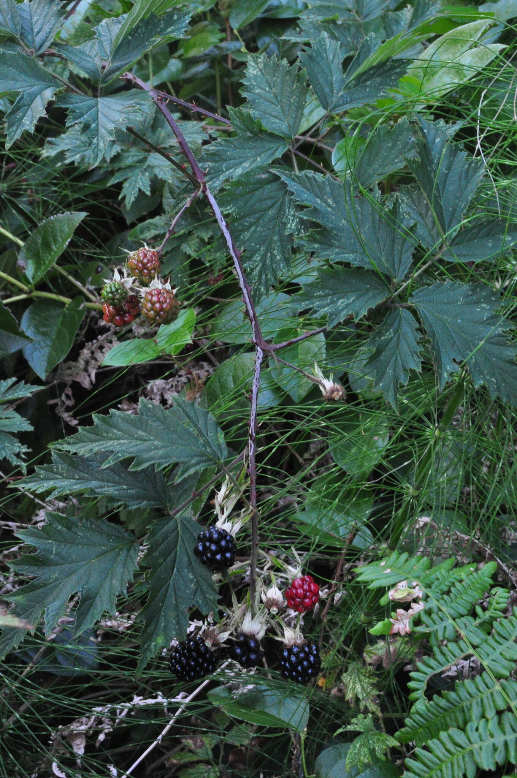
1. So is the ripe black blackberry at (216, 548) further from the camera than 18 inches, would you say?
No
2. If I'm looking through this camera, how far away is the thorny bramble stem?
Approximately 15.4 inches
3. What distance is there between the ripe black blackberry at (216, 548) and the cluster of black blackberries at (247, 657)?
Approximately 2.1 inches
